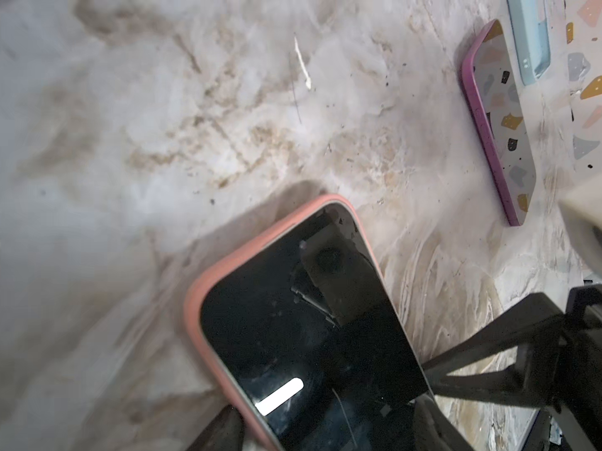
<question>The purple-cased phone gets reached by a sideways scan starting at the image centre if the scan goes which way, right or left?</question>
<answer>right</answer>
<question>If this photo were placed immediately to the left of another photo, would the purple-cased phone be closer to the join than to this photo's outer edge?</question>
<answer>yes</answer>
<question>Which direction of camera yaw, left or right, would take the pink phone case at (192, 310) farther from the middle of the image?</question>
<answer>right</answer>
